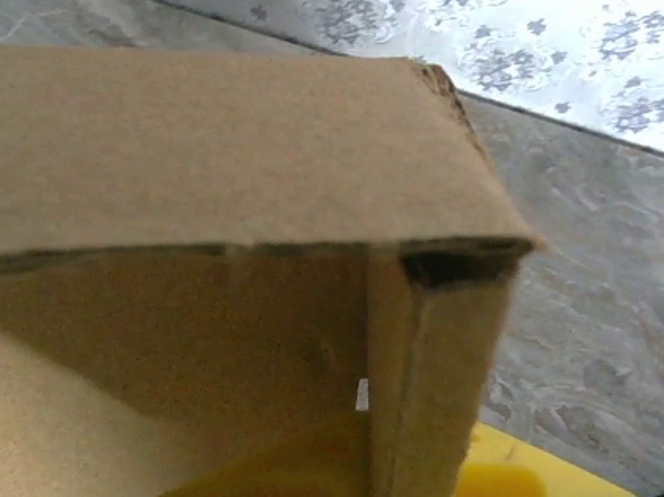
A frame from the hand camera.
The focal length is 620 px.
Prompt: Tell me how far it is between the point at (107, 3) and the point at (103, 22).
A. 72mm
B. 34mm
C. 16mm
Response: C

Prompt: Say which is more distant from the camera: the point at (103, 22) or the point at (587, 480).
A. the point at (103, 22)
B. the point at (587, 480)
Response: A

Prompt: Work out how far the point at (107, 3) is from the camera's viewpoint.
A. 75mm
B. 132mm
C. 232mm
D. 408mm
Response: D

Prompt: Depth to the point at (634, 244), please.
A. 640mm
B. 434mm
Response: B

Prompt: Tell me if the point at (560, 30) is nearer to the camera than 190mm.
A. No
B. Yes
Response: A

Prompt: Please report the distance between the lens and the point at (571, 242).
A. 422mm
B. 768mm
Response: A

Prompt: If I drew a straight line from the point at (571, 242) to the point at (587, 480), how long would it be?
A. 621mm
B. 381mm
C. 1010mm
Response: B

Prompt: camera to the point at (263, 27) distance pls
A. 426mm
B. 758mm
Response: A

